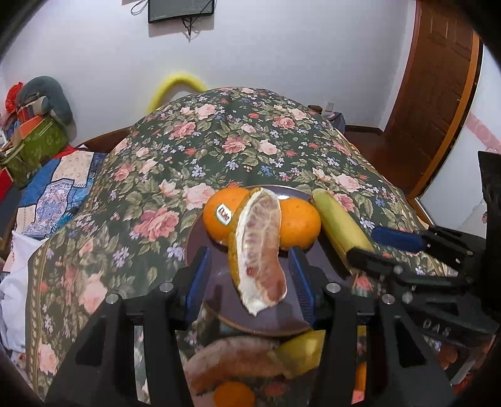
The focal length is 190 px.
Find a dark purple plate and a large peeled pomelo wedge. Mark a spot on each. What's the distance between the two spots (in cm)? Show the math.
Dark purple plate: pixel (282, 320), depth: about 15.3 cm
Large peeled pomelo wedge: pixel (258, 276), depth: about 15.4 cm
Offset across the image: about 5.2 cm
Depth offset = 15.4 - 15.3 = 0.1 cm
Total distance = sqrt(offset across the image^2 + depth offset^2) = sqrt(5.2^2 + 0.1^2) = 5.2 cm
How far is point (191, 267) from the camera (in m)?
0.095
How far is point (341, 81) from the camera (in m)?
1.313
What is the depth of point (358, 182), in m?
0.327
